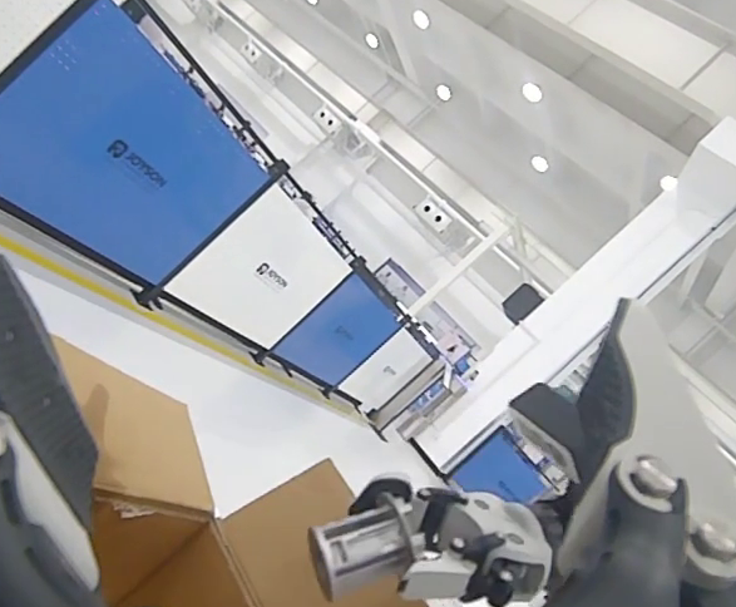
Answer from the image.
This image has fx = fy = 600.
The camera's distance to the surface at (487,444) is greater than its distance to the surface at (346,447) by 5.7 ft.
The camera's distance to the surface at (415,231) is greater than its distance to the surface at (20,267) by 18.1 ft.
The camera's distance to the surface at (290,261) is greater than its distance to the surface at (82,247) by 3.7 ft.
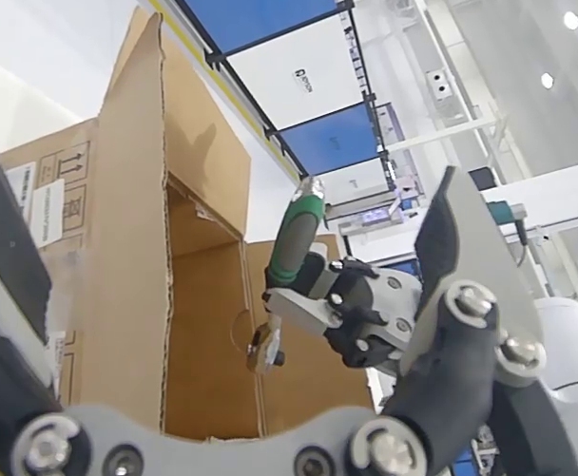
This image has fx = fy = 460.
The camera's distance to the surface at (414,88) is greater than its distance to the surface at (261,73) by 10.5 ft.
The camera's distance to the surface at (409,144) is greater than its distance to the surface at (92,140) by 20.9 ft.
The camera's distance to the surface at (452,148) is greater than its distance to the surface at (486,239) by 22.7 ft.
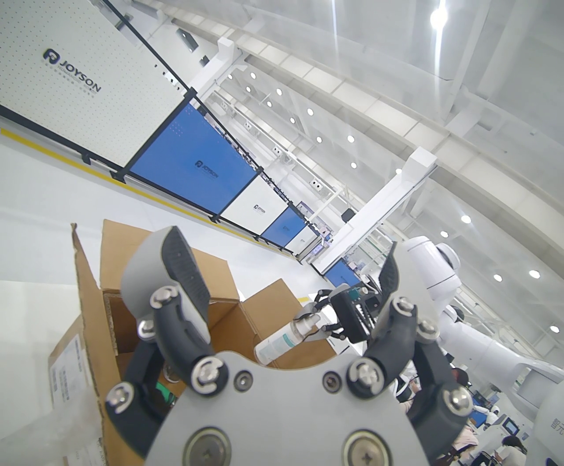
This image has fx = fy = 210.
The camera's distance to the surface at (397,223) is greater than its distance to the surface at (445,203) by 4.6 ft.
The camera's distance to the surface at (393,140) is greater than its distance to the surface at (410,76) by 4.1 ft.
The camera's distance to the surface at (266,115) is greater than its distance to the surface at (77,29) by 21.5 ft.
